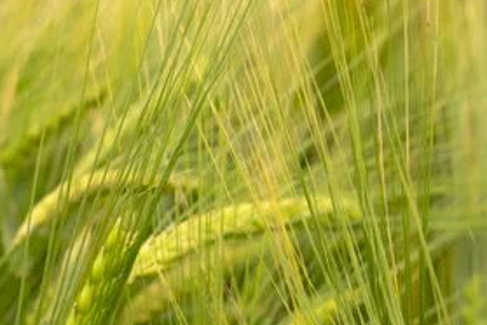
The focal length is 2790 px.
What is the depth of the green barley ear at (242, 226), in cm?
69.3
